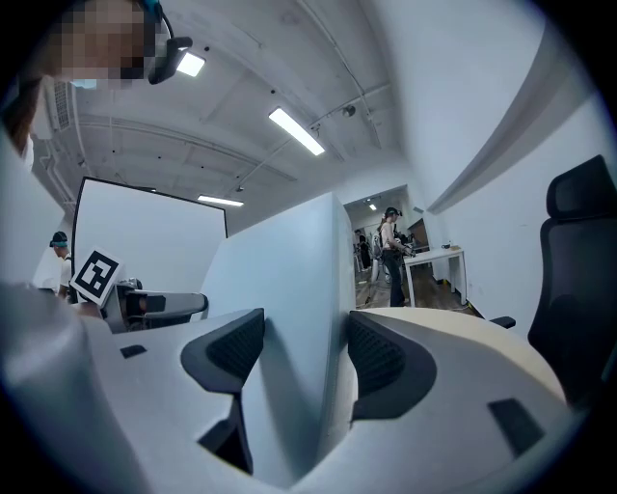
Which is at a greater distance from the camera, point (192,157) or point (403,131)?
A. point (403,131)
B. point (192,157)
=> B
Guess how far point (296,199) is from the lens.
A. 4.19 m
B. 2.73 m
C. 6.43 m
=> A
For this image, determine the depth of point (385,166).
A. 2.75 m
B. 4.57 m
C. 1.66 m
D. 1.00 m
=> A
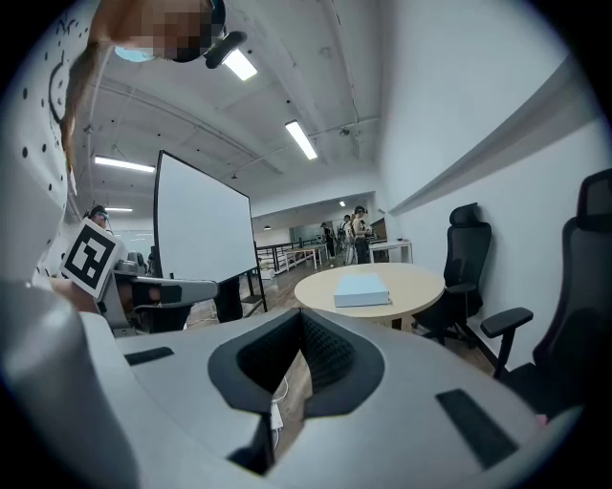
Which is at a greater distance from the camera, the folder at pixel (362,289) or point (406,131)?
A. the folder at pixel (362,289)
B. point (406,131)
=> B
Guess how far the table at pixel (421,280) is from the lens.
A. 0.35 m
B. 0.69 m
C. 0.09 m
D. 0.18 m
=> B
For this image, determine the depth of point (333,154).
A. 3.54 m
B. 6.06 m
=> A
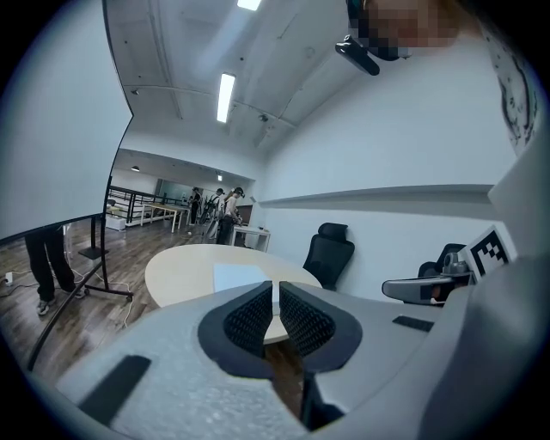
Which is at a greater distance from the camera, the light sheet at pixel (239,278) or point (194,128)?
A. point (194,128)
B. the light sheet at pixel (239,278)
=> A
Guess how far point (383,203) is from the lens.
A. 0.91 m
B. 0.44 m
=> A
For this image, determine the depth of point (369,187).
A. 0.93 m
B. 2.41 m
C. 0.57 m
D. 1.49 m
=> A
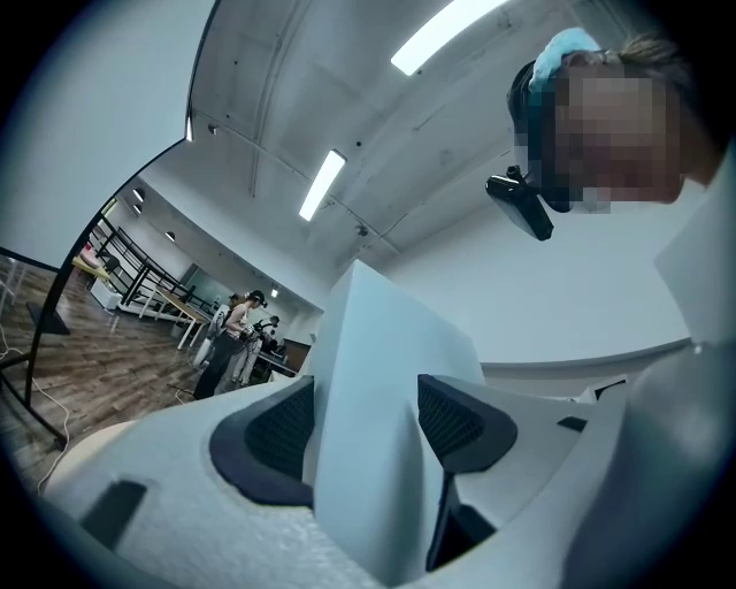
Which is at a greater distance from the camera, point (358,205) or point (327,276)?
A. point (358,205)
B. point (327,276)
=> B
Guess how far point (493,258) is from the lens.
A. 1.21 m
B. 0.56 m
=> A
For this image, determine the depth of point (275,220).
A. 1.53 m
B. 3.31 m
C. 0.32 m
D. 0.70 m
=> B
